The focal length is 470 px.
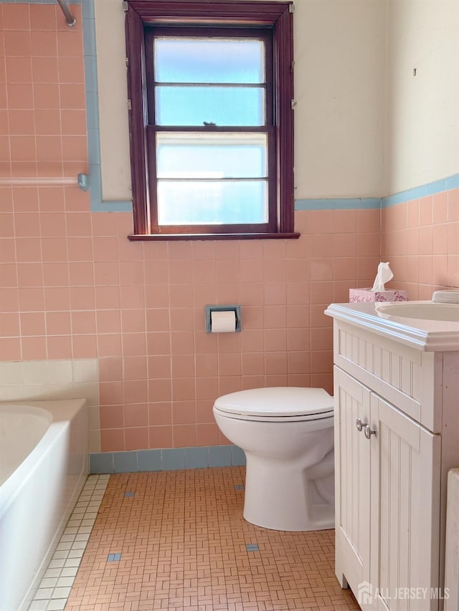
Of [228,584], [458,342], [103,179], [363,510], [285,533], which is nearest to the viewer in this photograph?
[458,342]

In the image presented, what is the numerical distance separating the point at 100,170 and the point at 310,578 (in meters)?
1.85

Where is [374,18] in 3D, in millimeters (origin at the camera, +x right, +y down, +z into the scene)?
(669, -1329, 2199)

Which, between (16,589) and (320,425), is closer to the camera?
(16,589)

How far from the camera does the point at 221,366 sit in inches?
91.0

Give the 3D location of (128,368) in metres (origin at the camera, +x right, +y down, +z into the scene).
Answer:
(-0.48, 0.30, 2.28)

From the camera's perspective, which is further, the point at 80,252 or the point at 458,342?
the point at 80,252

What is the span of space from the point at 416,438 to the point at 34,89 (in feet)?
6.94

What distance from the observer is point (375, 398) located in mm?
1138

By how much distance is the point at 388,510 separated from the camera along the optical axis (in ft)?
3.51

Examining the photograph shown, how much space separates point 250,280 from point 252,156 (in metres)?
0.61

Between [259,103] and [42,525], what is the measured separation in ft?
6.60

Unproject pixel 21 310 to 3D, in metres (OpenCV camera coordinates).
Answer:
(-0.97, 0.02, 2.21)

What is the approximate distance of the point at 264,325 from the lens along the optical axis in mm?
2312

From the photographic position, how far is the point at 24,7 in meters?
2.09

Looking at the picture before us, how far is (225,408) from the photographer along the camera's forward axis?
179 centimetres

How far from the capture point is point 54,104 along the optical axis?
2.14 metres

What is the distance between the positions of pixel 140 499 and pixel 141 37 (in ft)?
6.81

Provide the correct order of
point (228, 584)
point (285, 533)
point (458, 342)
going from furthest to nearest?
1. point (285, 533)
2. point (228, 584)
3. point (458, 342)

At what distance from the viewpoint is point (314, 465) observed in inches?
70.6

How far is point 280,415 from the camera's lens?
169 cm

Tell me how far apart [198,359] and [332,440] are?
0.79m

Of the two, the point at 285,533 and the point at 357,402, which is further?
the point at 285,533
